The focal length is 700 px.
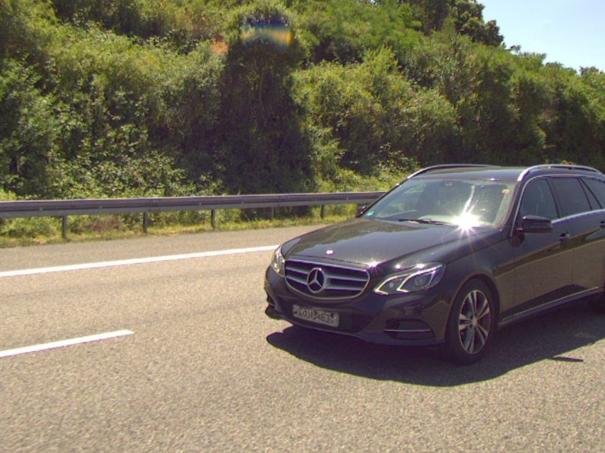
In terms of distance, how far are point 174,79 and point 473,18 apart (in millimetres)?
55935

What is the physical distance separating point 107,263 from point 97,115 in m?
10.3

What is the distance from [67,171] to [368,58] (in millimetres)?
18167

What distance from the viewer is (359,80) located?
1084 inches

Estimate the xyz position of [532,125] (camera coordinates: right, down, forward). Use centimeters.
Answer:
(1132, -492, 3630)

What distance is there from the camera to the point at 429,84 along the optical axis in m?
33.1

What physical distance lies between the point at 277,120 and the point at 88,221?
11.8 metres

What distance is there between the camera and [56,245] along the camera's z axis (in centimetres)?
1222

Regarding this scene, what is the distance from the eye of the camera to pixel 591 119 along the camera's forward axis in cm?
4124

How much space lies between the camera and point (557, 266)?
6.47m

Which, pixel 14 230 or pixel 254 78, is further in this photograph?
pixel 254 78

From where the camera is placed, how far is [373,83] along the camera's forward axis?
30.9 meters

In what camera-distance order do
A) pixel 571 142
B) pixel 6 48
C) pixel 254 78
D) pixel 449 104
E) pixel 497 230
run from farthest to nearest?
pixel 571 142, pixel 449 104, pixel 254 78, pixel 6 48, pixel 497 230

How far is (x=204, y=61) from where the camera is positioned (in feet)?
76.0

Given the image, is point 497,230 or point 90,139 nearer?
point 497,230

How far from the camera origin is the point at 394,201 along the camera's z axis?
750 cm

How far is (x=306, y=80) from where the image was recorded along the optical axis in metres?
28.8

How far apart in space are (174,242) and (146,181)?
580 centimetres

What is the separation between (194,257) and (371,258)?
5.76 m

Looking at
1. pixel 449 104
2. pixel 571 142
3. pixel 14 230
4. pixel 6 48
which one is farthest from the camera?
pixel 571 142

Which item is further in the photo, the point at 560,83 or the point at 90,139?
the point at 560,83

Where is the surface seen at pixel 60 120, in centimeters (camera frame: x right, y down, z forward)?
(-658, -275, 1834)

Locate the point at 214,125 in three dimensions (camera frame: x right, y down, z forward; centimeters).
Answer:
(-279, -307, 2182)
